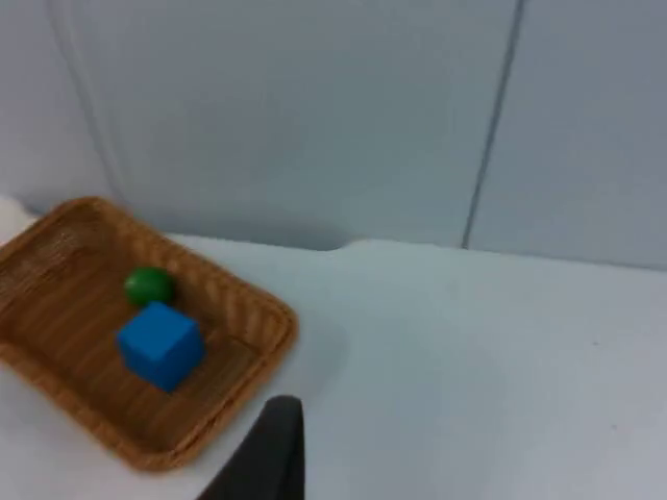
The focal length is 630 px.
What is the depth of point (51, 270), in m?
0.647
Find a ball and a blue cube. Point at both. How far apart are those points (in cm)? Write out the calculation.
Ball: at (149, 284), depth ≈ 61.2 cm
Blue cube: at (159, 345), depth ≈ 54.3 cm
Offset in the image plane ≈ 5.7 cm
Depth offset = 61.2 - 54.3 = 6.9 cm
Distance = sqrt(offset in the image plane^2 + depth offset^2) = sqrt(5.7^2 + 6.9^2) = 8.9 cm
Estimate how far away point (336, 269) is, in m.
0.699
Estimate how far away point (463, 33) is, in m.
0.524
